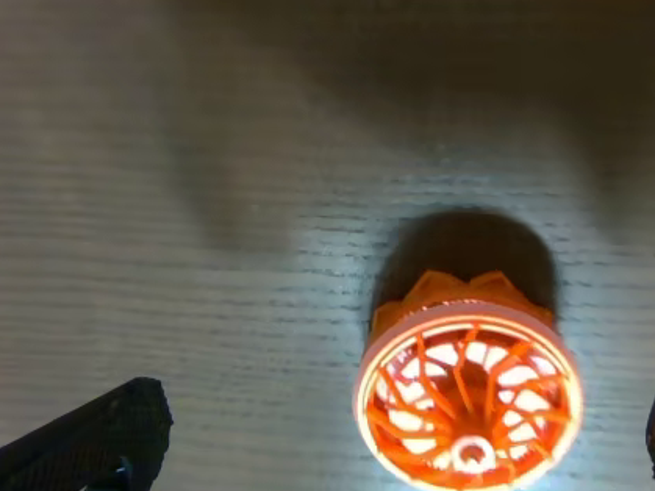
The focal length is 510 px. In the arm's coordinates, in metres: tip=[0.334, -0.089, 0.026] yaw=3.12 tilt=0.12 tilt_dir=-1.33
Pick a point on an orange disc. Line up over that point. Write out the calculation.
Orange disc: pixel (466, 390)
Where the gripper would land: (397, 357)
Error right in the image ≈ 0.015 m
Error up in the image ≈ -0.006 m
Image right, in the arm's axes = (cos(yaw), sin(yaw)) = (cos(3.12), sin(3.12)) = (-1.000, 0.022)
Image up, in the arm's axes = (-sin(yaw), cos(yaw)) = (-0.022, -1.000)
Move = error right × image right + error up × image up = 0.015 × (-1.000, 0.022) + (-0.006) × (-0.022, -1.000) = (-0.015, 0.006) m
New position = tip + move = (0.334, -0.089) + (-0.015, 0.006) = (0.319, -0.083) m
Length of the move = √((-0.015)² + 0.006²) = 0.016 m
Lined up to begin with (within 0.02 m)? 0.016 < 0.02, so yes
